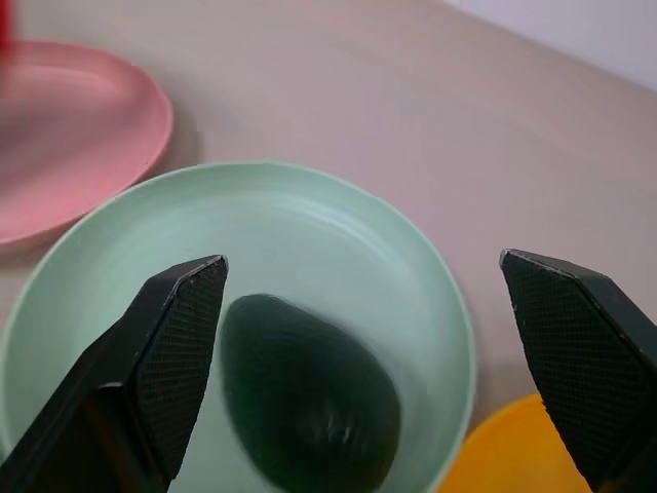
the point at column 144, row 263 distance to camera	21 cm
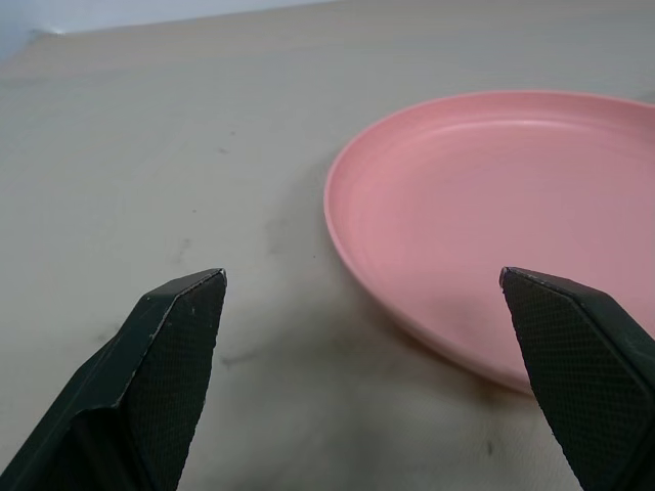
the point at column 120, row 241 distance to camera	20 cm
